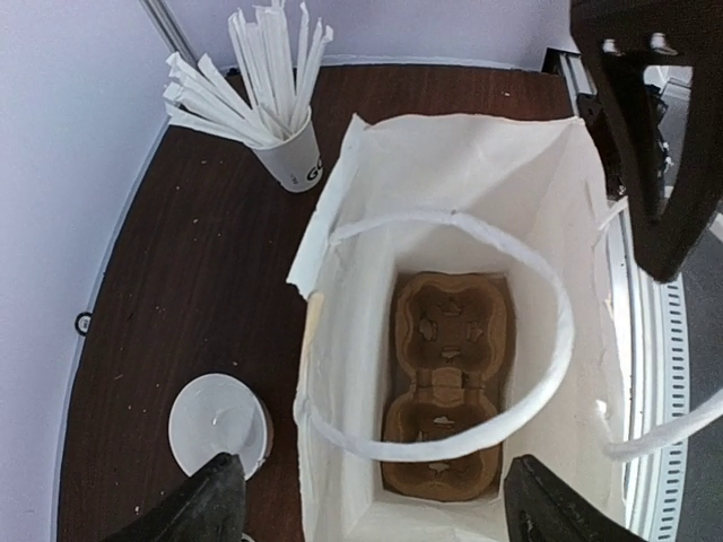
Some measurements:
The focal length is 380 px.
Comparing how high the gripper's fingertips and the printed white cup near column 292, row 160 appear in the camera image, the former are lower.
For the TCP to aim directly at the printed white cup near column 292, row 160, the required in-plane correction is 99 mm left and 41 mm up.
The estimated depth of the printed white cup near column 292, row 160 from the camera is 426 mm.
